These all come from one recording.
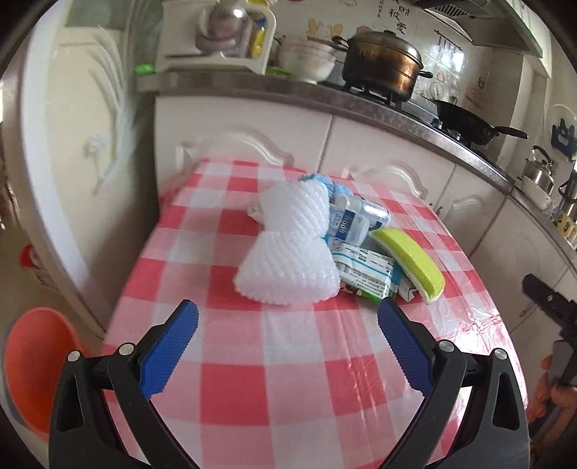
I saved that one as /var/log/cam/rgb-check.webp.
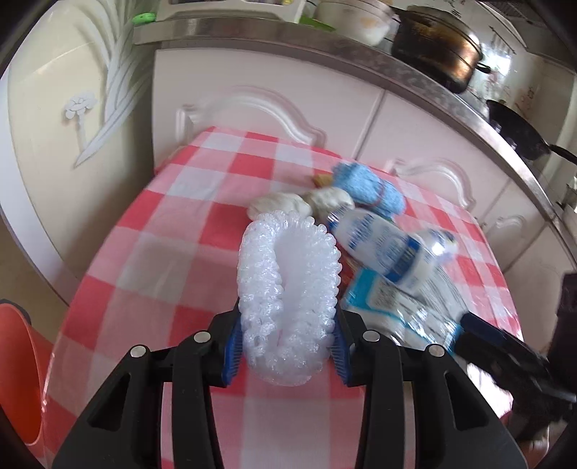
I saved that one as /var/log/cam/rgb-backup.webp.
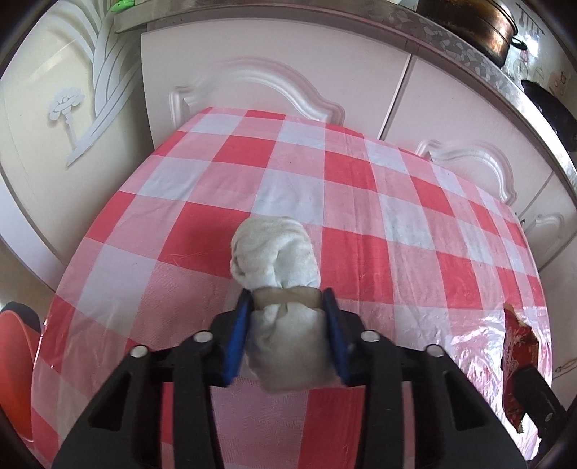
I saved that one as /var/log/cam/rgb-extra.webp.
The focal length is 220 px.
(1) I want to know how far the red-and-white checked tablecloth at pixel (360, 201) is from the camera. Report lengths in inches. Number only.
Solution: 7.6
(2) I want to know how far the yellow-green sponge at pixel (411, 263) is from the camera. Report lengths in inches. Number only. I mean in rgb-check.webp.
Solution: 9.7
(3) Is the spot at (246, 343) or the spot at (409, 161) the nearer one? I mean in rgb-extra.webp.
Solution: spot at (246, 343)
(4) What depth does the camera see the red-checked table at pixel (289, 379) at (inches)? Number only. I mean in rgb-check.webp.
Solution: 6.5
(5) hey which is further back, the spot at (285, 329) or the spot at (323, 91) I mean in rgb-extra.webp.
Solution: spot at (323, 91)
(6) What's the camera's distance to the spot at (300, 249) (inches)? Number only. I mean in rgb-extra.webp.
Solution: 4.6
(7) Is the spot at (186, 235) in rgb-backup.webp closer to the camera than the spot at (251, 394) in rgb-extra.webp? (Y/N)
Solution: N.
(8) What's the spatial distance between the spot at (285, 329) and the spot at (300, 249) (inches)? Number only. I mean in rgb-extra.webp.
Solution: 1.7
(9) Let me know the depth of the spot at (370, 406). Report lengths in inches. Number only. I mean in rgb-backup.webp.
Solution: 1.8
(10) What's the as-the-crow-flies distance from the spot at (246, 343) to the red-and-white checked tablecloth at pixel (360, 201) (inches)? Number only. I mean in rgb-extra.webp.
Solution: 6.1
